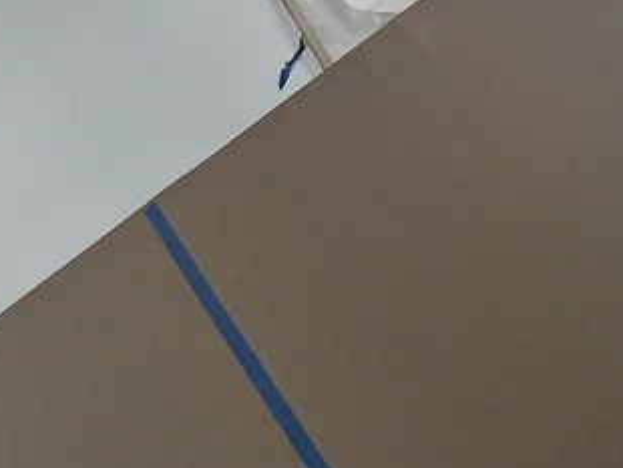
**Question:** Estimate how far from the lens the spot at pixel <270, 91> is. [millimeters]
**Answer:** 771mm

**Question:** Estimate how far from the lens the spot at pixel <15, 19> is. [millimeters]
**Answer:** 914mm

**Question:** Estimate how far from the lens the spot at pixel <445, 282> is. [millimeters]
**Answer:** 533mm

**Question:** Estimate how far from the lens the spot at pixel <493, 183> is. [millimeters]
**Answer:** 550mm

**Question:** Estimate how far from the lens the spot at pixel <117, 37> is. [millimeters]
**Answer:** 858mm

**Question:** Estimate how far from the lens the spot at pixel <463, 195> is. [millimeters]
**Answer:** 553mm

